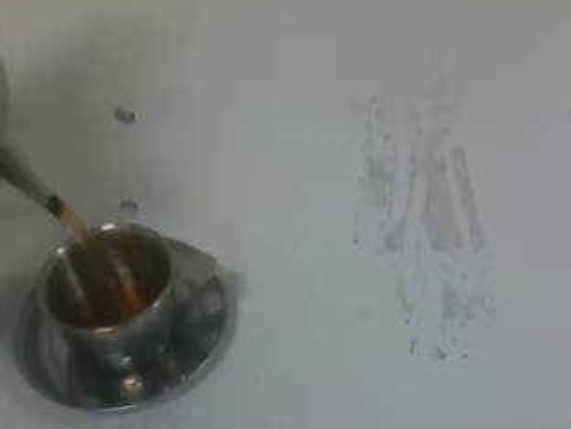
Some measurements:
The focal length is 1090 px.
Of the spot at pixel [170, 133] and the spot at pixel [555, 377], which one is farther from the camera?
spot at pixel [170, 133]
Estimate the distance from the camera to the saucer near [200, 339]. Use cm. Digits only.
44.9
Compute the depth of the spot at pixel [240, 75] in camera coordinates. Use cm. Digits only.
57.9
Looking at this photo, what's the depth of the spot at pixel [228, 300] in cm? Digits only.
47.2
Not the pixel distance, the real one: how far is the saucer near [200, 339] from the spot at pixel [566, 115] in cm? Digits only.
20.6
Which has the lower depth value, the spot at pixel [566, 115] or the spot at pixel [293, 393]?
spot at pixel [293, 393]
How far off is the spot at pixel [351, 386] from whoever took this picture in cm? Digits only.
43.4
